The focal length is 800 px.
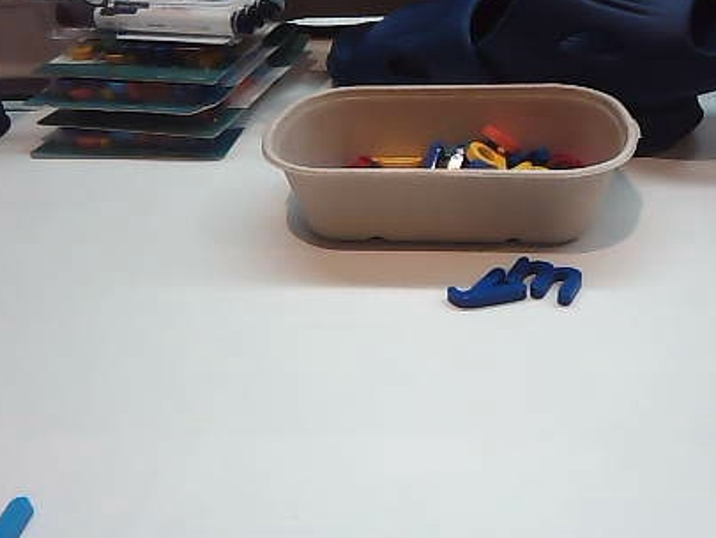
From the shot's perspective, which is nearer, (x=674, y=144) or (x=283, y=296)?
(x=283, y=296)

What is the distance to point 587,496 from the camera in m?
0.269

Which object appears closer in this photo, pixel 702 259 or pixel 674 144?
pixel 702 259

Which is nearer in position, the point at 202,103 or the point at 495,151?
the point at 495,151

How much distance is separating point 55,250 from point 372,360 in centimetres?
20.0

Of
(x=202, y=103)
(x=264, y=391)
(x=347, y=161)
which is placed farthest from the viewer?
(x=202, y=103)

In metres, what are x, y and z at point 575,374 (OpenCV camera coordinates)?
(0.089, 0.043, 0.322)

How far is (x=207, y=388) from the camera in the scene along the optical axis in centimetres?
33.6

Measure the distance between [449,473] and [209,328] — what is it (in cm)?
14.1

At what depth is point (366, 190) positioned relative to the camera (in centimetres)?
39.1

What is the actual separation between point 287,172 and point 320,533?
187mm

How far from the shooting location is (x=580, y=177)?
1.206ft

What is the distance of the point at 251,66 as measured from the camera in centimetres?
57.0

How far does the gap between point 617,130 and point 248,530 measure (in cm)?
27.6

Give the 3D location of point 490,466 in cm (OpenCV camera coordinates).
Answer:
(4.8, 7.1, 28.5)

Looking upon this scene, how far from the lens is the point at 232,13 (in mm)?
532

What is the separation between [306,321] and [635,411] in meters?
0.150

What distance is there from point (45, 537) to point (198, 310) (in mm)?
131

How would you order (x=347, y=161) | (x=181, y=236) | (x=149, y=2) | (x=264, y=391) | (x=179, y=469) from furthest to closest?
(x=149, y=2) > (x=347, y=161) > (x=181, y=236) > (x=264, y=391) > (x=179, y=469)

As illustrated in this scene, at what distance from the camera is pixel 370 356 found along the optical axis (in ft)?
1.128

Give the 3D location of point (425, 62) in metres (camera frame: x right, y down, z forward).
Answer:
(0.045, -0.136, 0.533)

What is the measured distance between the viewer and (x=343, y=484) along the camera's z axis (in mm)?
285

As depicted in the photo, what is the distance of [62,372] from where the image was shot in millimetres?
354
